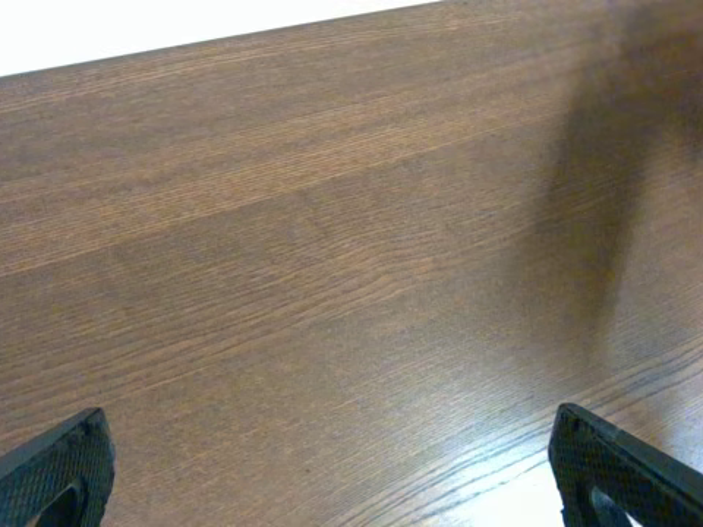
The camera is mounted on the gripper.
### Seen from the camera, which is farther off, point column 498, row 87 or point column 568, row 486? Answer in JSON.
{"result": "point column 498, row 87"}

### Checking: how far is point column 12, row 486 from my camera right now (centimeters)? Answer in JSON.
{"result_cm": 6.5}

### What is the depth value of point column 339, row 319 (centimeters)? Answer in JSON.
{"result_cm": 36.2}

### Between point column 12, row 486 and point column 498, row 87, what's the distance (centimeters)? Answer in JSON.
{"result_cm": 48.6}

### Find the distance between point column 47, row 44 and point column 536, row 463. In centimeters, please. Answer in JSON.
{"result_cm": 48.3}

